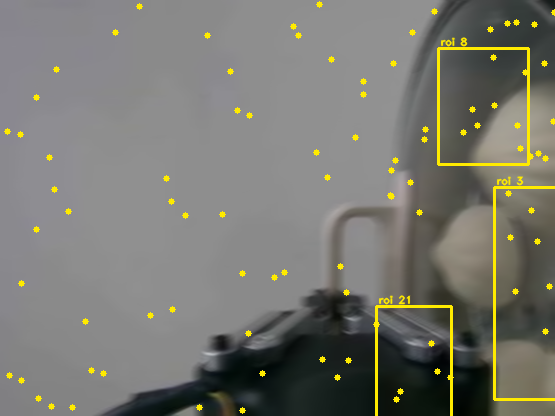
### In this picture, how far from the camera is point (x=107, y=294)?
60.1 cm.

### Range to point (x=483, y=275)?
24.5 cm.

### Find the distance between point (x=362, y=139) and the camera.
52.3 cm.

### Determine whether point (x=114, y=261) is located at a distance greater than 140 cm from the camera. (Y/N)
N.

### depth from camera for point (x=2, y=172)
59.0 cm.

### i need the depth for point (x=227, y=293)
57.8 cm.

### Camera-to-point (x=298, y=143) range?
53.5 cm.

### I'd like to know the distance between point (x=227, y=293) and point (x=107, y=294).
18.8 cm.

